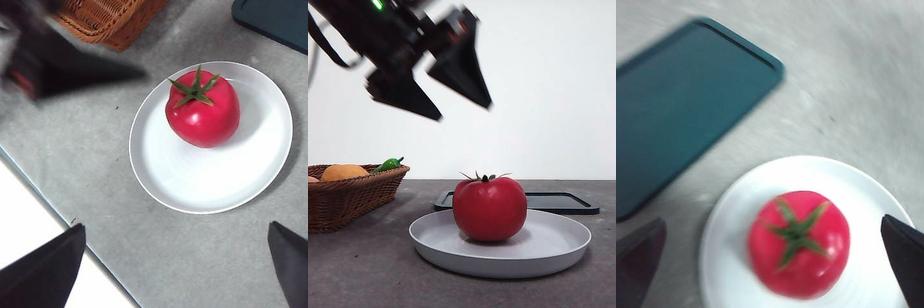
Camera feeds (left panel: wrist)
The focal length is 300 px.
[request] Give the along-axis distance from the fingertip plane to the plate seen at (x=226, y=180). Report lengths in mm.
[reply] 196
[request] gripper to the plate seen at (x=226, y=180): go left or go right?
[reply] right
